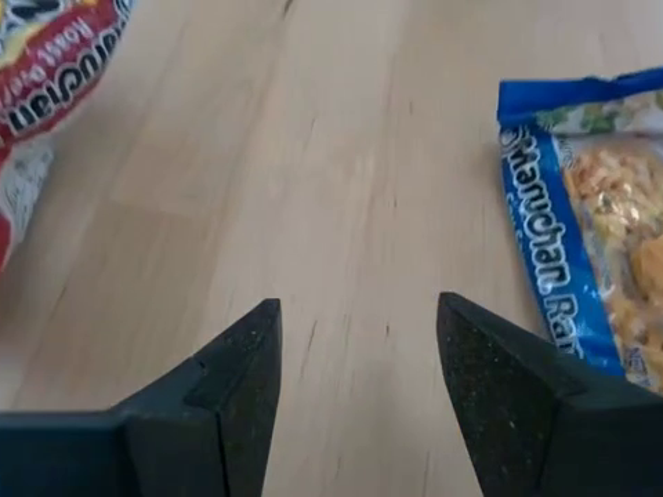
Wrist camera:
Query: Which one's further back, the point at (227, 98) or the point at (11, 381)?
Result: the point at (227, 98)
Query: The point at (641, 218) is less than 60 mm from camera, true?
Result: no
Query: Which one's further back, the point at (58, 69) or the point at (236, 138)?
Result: the point at (236, 138)
